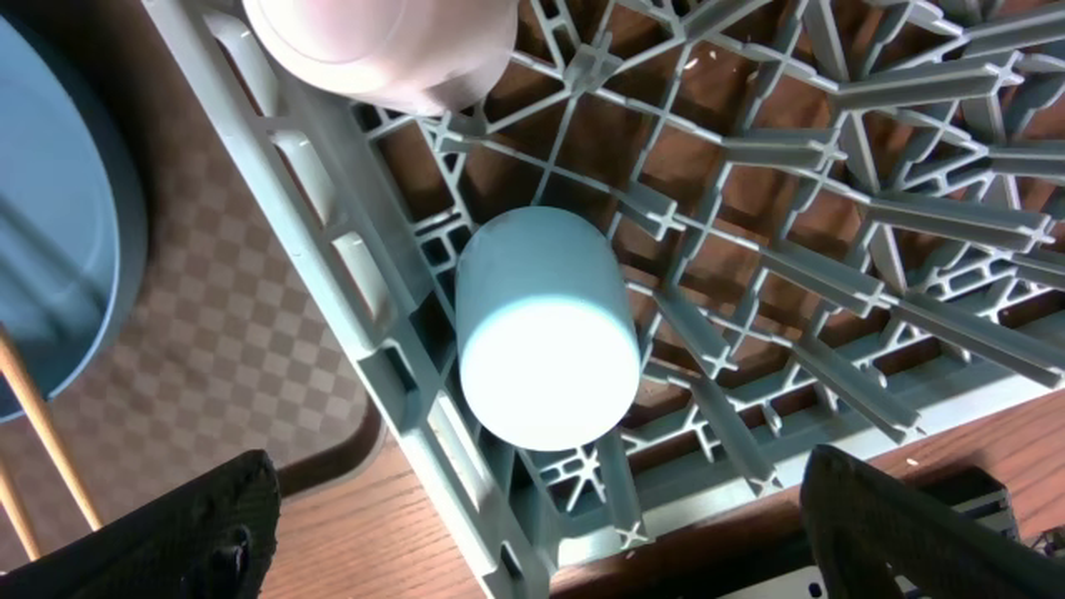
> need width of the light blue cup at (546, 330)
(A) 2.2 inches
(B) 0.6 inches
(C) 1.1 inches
(A)
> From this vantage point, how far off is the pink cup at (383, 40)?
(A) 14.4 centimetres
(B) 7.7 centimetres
(A)
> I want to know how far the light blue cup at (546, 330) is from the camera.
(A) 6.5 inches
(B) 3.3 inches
(A)
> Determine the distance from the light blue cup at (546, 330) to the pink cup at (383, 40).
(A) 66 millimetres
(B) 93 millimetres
(B)
